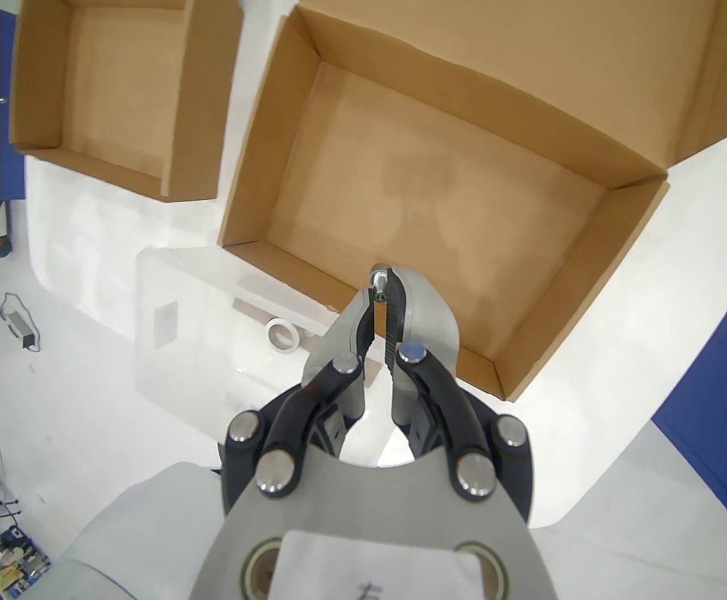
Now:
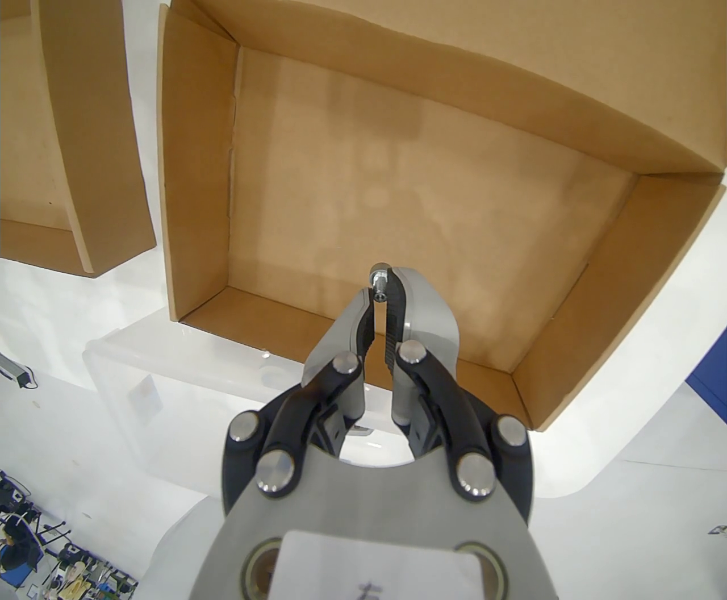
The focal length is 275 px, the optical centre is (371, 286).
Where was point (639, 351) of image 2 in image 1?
[616, 361]
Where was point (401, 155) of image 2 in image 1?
[422, 153]
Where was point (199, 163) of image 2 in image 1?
[274, 130]
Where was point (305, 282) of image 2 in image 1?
[328, 245]
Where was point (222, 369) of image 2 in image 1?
[247, 288]
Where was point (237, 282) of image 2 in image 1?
[272, 238]
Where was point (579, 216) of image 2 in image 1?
[560, 220]
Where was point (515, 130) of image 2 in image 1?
[511, 145]
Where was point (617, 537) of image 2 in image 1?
out of view
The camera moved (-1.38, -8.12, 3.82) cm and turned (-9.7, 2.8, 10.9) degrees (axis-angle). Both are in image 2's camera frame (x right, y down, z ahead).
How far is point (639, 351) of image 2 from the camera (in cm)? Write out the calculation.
In image 1: (616, 361)
Lens distortion: too large to triangulate
Depth ≈ 25.7 cm
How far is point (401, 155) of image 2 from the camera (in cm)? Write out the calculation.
In image 1: (422, 153)
Lens distortion: small
Corrected for the turn = (422, 153) rotated by (9.7, -2.8, -10.9) degrees = (380, 84)
Disparity in y = 84 - 155 = -71 px
Pixels from centre = 84 - 286 = -202 px
Depth = (focal length * move down - pixels from centre * move ahead) / disparity = (275 * (-8.12) - (-202) * 3.82) / (-71) = (-2233 - (-771.64)) / (-71) = -1461.36 / (-71) = 20.6 cm
